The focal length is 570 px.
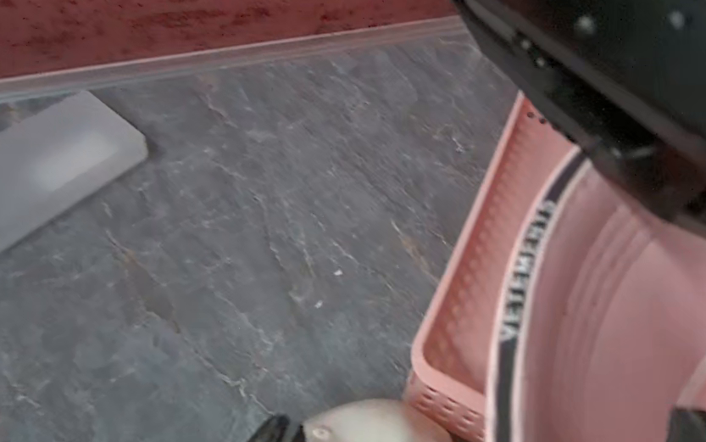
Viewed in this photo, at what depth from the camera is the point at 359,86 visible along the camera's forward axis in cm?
60.3

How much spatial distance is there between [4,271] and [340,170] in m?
0.244

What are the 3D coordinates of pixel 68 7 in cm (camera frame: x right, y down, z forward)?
(-25.4, -18.7, 57.1)

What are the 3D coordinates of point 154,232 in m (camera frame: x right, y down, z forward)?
(-0.144, 0.003, 0.486)

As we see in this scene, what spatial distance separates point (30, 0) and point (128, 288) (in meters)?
0.273

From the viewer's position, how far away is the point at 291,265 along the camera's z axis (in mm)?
483

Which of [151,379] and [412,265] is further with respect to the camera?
[412,265]

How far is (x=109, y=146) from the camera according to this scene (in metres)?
0.501

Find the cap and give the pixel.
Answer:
[611,330]

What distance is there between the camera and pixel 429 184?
1.790ft

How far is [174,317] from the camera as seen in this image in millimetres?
452

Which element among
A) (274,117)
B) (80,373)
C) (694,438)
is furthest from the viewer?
(274,117)

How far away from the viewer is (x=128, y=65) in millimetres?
603

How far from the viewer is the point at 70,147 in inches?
19.40

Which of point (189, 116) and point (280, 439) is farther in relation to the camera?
point (189, 116)

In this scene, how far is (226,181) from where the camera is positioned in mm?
517

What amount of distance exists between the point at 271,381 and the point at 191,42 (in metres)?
0.374

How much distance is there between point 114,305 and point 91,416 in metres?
0.069
